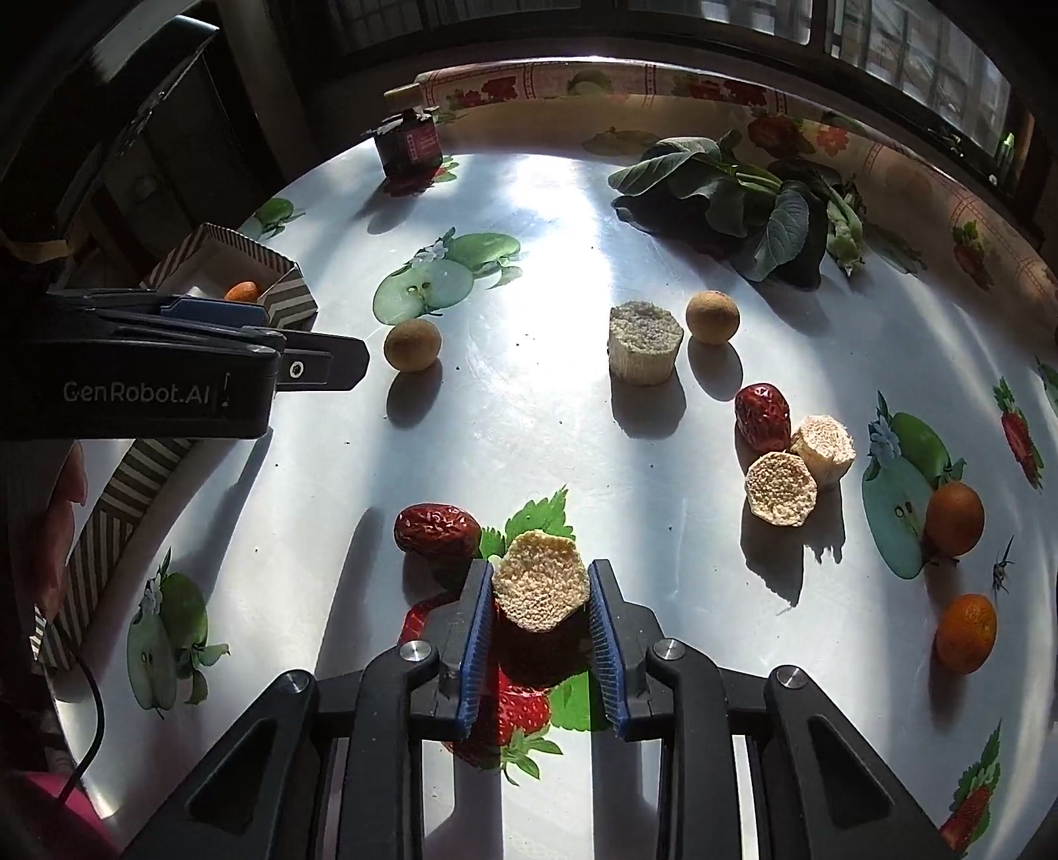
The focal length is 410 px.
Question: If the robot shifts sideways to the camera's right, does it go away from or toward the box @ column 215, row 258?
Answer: away from

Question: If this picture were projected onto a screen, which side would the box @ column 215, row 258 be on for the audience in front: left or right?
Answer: left

